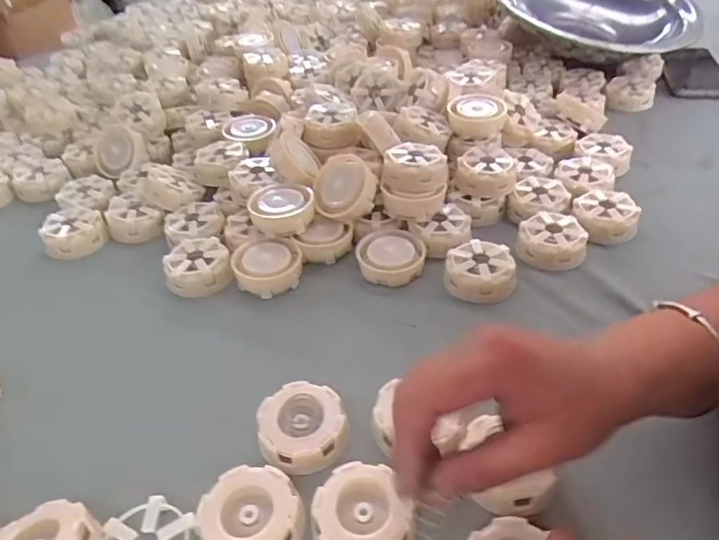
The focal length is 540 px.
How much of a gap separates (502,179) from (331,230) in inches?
6.94

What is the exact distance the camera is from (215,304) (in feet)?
1.593

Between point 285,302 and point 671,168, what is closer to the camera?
point 285,302

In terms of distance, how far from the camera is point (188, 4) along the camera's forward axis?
3.205 ft

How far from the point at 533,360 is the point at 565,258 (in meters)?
0.255

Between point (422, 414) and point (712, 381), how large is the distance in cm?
16.9

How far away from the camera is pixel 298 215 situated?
507 millimetres

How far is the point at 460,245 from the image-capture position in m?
0.502

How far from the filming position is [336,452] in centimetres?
36.9

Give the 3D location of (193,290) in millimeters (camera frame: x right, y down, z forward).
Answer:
(-150, 19, 492)

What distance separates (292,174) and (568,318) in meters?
0.287

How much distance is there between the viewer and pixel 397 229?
1.721 feet

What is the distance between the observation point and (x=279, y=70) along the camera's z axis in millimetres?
697

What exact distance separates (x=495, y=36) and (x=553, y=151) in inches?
10.22

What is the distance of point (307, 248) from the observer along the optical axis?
1.670 feet

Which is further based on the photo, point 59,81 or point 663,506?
point 59,81

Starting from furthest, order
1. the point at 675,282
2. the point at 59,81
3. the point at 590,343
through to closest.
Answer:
the point at 59,81 → the point at 675,282 → the point at 590,343

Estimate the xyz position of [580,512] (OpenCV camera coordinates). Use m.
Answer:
(0.142, 0.156, 0.350)

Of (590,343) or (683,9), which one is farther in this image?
(683,9)

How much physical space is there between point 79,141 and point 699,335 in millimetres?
676

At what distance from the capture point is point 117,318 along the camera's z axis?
509 mm

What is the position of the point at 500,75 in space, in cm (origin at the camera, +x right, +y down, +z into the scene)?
(18.3, -25.2, 70.5)

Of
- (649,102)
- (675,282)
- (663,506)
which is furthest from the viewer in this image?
(649,102)
